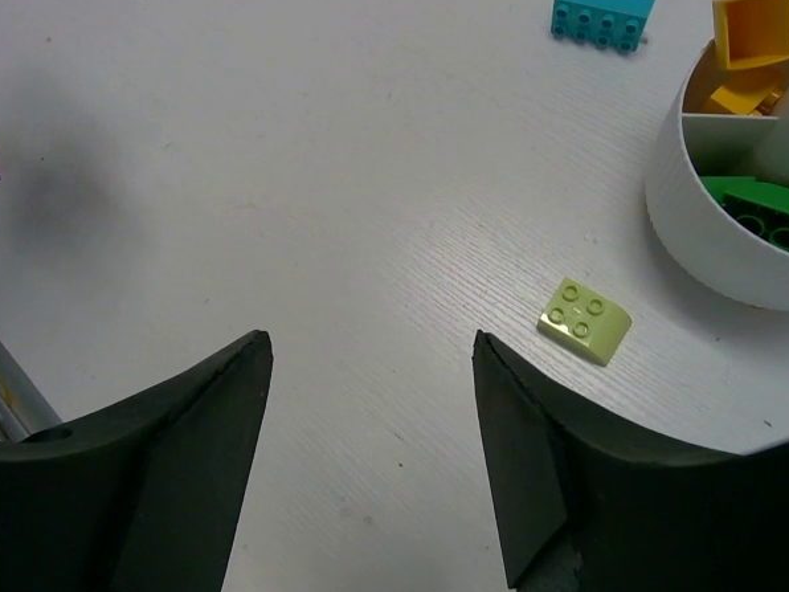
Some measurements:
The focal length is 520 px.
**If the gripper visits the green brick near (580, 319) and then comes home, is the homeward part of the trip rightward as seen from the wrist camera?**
No.

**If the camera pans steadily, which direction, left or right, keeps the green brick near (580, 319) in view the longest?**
Right.

